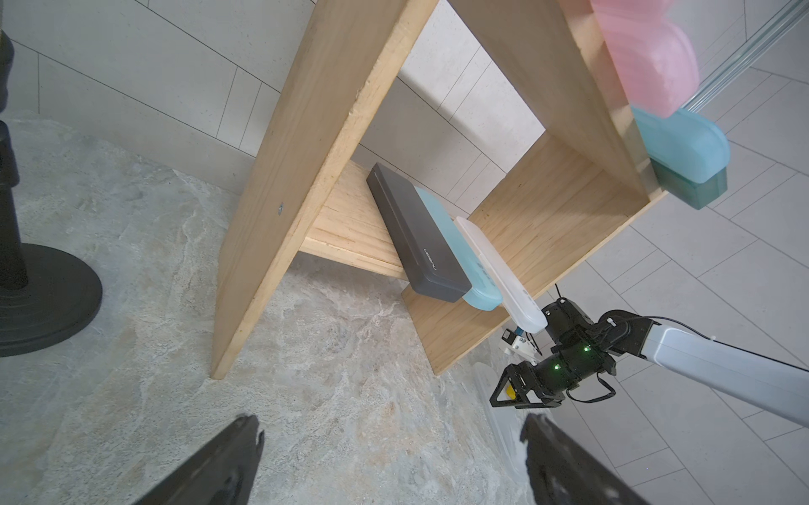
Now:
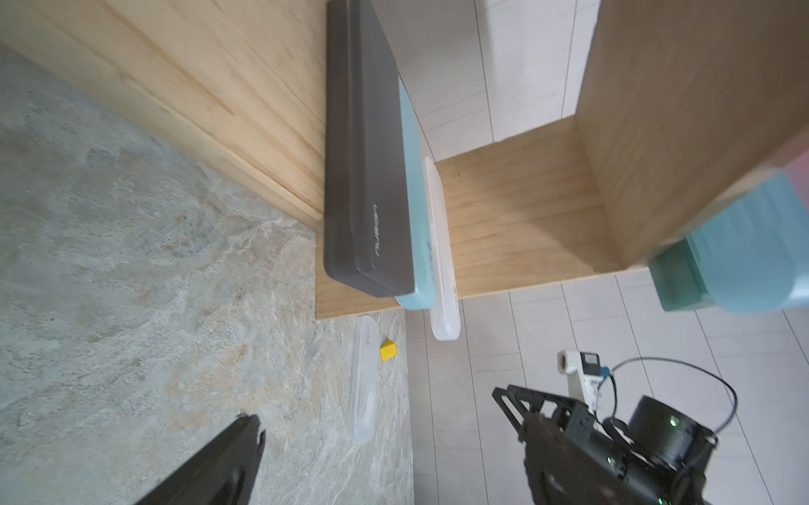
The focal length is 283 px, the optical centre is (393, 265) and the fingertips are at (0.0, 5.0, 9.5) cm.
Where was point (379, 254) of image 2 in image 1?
[436, 269]
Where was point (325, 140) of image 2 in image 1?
[389, 235]
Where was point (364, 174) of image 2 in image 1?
[413, 237]
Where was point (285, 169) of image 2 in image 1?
[379, 254]
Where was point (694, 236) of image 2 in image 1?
[650, 154]
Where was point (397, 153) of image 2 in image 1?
[429, 222]
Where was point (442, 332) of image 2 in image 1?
[525, 322]
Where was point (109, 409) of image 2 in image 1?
[332, 450]
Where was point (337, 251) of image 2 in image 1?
[415, 278]
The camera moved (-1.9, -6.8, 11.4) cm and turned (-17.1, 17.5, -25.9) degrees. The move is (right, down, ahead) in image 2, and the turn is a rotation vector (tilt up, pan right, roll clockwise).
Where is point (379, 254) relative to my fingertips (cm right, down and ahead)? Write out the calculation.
Match in image 1: (436, 269)
Lens distortion: small
Without the rotation = (436, 269) rotated by (17.1, -17.5, 25.9) degrees = (365, 184)
Disparity in y = 184 - 254 = -70 px
Pixels from centre = 184 - 265 = -81 px
Depth = (focal length * move down - pixels from centre * move ahead) / disparity = (283 * (-6.8) - (-81) * 11.4) / (-70) = (-1924.4 - (-923.4)) / (-70) = -1001 / (-70) = 14.3 cm
Right of the camera = (x - centre x) * depth / focal length = (379 - 393) * 14.3 / 283 = -0.7 cm
Down from the camera = (y - centre y) * depth / focal length = (254 - 265) * 14.3 / 283 = -0.6 cm
Offset = (right, down, depth) - fingertips = (-0.7, -0.6, 14.3) - (0.0, 5.0, 9.5) = (-0.7, -5.6, 4.8) cm
Would closing now pinch that exact spot? no
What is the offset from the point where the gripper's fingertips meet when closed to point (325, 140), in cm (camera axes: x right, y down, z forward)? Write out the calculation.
Match in image 1: (389, 235)
Lens distortion: small, but non-square pixels can throw off triangulation
Depth by eye ~ 17.2 cm
Right of the camera ~ -4.1 cm
Down from the camera ~ -7.1 cm
Offset = (right, down, depth) - fingertips = (-4.1, -7.1, 17.2) - (0.0, 5.0, 9.5) = (-4.1, -12.1, 7.7) cm
Would closing now pinch that exact spot? no
